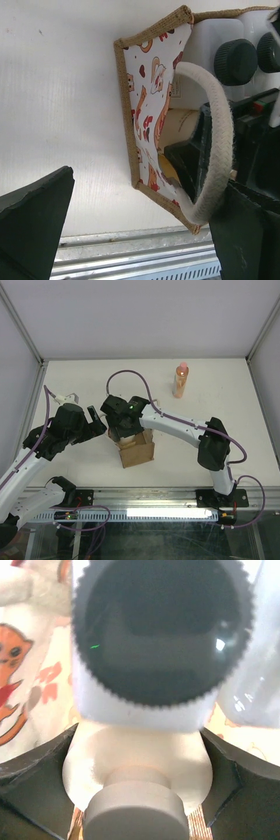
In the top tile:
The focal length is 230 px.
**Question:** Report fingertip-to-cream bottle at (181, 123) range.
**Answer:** About 104 mm from the cream bottle at (181, 123).

